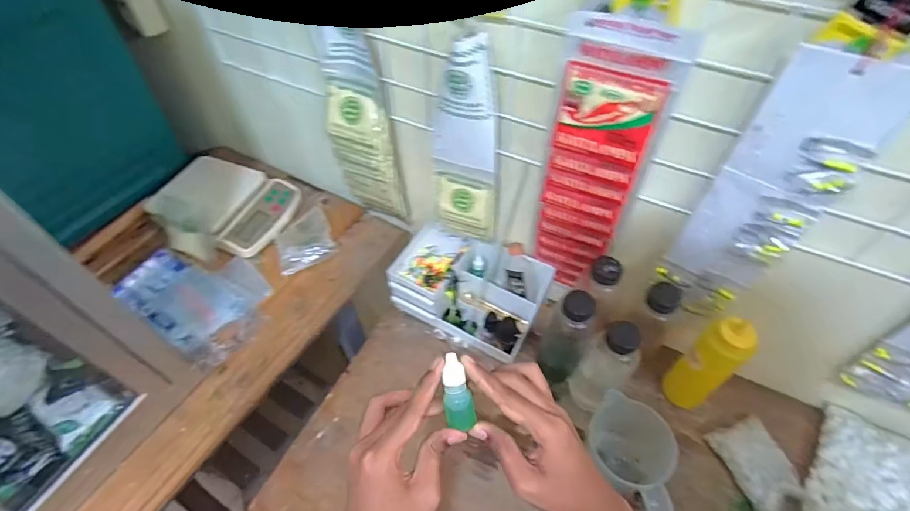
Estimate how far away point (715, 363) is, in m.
0.596
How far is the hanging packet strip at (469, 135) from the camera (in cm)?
59.9
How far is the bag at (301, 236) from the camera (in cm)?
75.2
